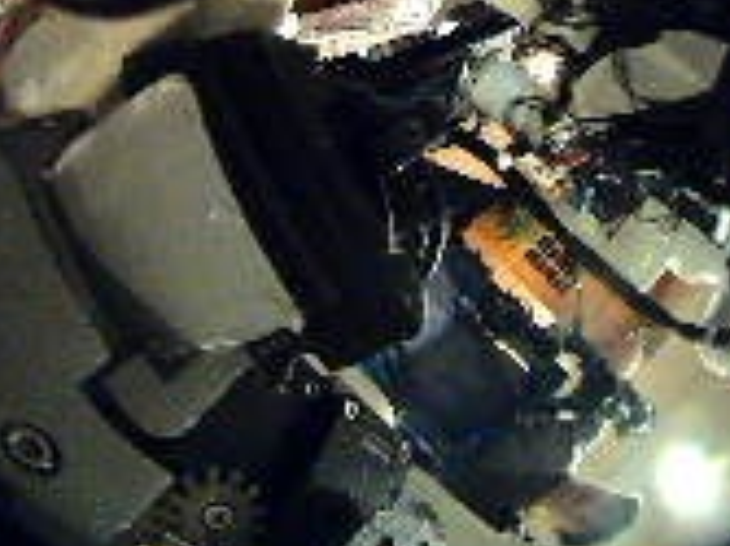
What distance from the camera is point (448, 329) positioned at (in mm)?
894

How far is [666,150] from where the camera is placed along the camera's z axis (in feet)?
0.36

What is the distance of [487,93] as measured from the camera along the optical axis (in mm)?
449

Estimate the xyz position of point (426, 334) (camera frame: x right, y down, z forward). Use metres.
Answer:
(0.142, 0.156, 0.889)

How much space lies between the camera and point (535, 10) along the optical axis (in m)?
0.13

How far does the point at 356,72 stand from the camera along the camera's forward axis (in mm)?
366

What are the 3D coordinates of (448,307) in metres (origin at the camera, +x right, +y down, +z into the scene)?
(0.202, 0.097, 0.907)

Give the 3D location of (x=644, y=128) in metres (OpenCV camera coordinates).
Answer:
(0.124, -0.044, 0.113)

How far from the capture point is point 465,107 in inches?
20.44

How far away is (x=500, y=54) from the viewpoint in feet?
1.43

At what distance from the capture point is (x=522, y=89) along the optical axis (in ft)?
1.37

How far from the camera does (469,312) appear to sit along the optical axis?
0.90 metres

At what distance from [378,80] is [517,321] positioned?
679 millimetres
